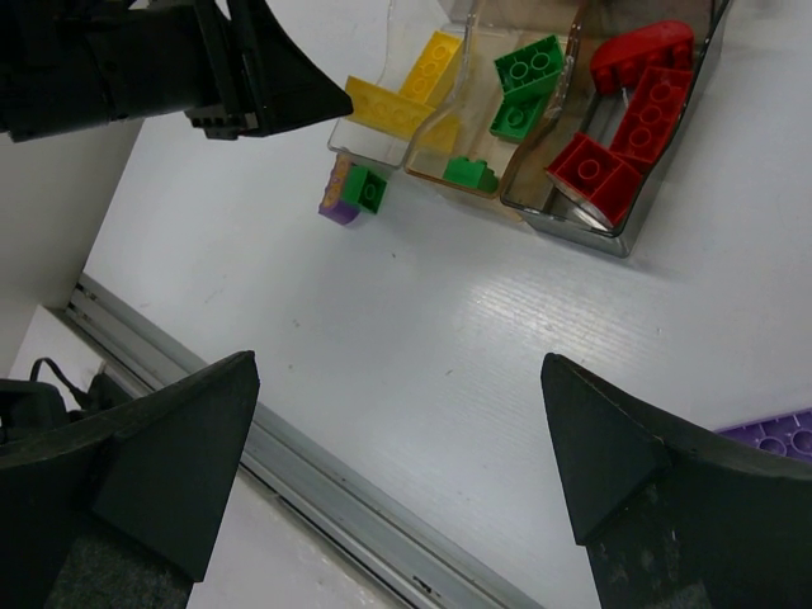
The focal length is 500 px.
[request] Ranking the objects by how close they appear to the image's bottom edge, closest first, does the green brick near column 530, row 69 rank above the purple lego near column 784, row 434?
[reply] No.
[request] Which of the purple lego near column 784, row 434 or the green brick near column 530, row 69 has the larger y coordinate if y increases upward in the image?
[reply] The green brick.
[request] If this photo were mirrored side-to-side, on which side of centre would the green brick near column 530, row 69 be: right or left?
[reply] Left.
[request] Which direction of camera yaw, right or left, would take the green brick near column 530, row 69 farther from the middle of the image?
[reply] Left.
